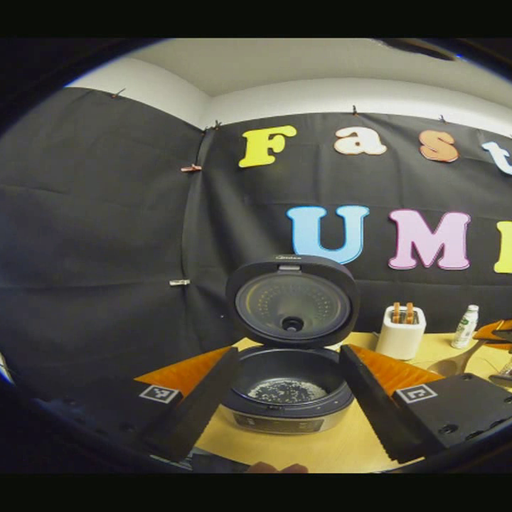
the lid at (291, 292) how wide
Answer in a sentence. The real-world width of the lid at (291, 292) is close to 24.4 cm.
